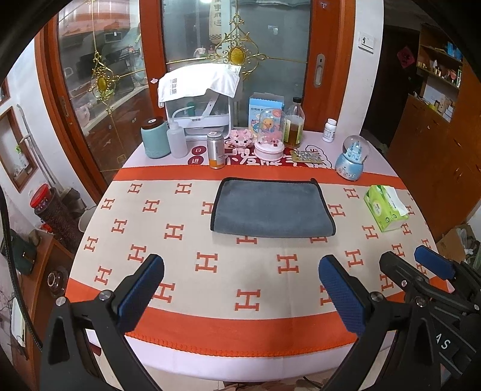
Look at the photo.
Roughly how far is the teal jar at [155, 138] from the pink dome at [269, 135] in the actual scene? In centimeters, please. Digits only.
39.7
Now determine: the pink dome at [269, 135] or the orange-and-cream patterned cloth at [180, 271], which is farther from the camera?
pink dome
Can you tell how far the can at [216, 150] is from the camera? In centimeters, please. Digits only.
54.2
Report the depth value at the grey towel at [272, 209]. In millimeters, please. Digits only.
461
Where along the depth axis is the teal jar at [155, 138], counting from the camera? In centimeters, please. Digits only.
57.7
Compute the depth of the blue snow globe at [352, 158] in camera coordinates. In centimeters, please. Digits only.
52.0
